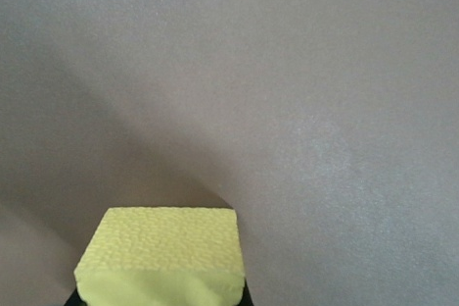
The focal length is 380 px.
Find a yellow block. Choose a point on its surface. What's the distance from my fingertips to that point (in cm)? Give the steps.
Where the fingertips would meet: at (165, 301), depth: about 16.4 cm
Yellow block: at (160, 271), depth: about 12.2 cm
Forward = object depth - fingertip depth = 12.2 - 16.4 = -4.2 cm
Right of the fingertips: about 0.1 cm
Down from the fingertips: about -2.6 cm
Distance = sqrt(forward^2 + right^2 + down^2) = sqrt((-4.2)^2 + 0.1^2 + (-2.6)^2) = 4.9 cm
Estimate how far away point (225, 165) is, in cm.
17.5
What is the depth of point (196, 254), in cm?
13.1
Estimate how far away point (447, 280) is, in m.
0.182
